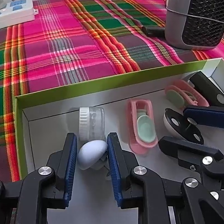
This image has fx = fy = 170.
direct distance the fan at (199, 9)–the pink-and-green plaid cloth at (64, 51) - 19.3cm
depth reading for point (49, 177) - 7.4cm
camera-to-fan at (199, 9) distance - 17.8cm
